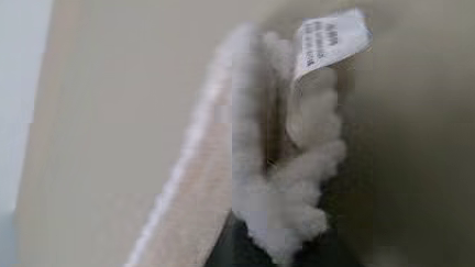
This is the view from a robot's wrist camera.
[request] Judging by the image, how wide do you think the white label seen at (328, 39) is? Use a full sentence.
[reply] A gripper closing on the white label seen at (328, 39) needs an opening of about 1.7 cm.
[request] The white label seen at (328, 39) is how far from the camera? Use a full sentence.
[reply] From where the picture was taken, the white label seen at (328, 39) is about 10.0 cm away.
